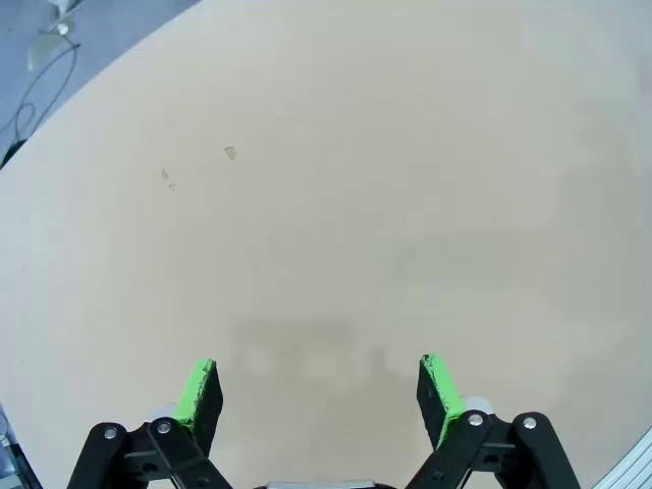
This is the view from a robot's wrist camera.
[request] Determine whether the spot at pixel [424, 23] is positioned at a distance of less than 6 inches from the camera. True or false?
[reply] False.
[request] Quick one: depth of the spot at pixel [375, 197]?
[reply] 10.5 inches.
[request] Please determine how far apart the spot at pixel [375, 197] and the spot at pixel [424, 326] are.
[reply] 3.9 inches.
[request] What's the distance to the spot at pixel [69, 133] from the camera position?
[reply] 11.8 inches.
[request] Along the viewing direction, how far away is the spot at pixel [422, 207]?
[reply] 10.3 inches.
